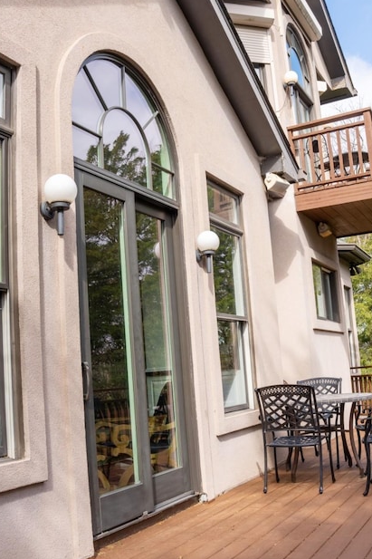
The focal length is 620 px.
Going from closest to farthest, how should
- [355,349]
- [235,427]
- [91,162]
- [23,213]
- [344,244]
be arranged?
[23,213] → [91,162] → [235,427] → [344,244] → [355,349]

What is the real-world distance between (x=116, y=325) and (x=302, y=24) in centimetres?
915

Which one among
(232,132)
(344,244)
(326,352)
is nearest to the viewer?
(232,132)

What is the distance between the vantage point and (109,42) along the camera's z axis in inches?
195

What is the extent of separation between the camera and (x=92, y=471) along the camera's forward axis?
4.16 metres

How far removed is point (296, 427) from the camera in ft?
19.4

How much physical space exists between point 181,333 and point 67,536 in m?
2.21

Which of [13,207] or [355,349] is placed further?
[355,349]

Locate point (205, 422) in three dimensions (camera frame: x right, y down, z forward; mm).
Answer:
(172, 1294, 5621)

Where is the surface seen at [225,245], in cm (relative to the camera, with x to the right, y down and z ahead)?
(44, -38, 679)

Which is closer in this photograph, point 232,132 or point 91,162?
point 91,162

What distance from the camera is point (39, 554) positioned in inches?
140

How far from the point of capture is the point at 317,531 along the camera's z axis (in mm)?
4410

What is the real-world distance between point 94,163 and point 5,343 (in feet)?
5.64

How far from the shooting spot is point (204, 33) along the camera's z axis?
657cm

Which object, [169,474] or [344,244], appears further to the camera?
[344,244]

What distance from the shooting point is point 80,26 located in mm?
4660

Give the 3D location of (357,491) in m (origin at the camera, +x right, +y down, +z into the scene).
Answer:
(1.58, 1.95, 5.71)

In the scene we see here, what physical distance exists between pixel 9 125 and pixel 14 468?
2.05m

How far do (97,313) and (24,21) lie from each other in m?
2.03

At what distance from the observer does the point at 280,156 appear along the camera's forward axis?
312 inches

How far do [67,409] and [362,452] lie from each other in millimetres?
5304

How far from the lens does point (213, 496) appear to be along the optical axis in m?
5.63
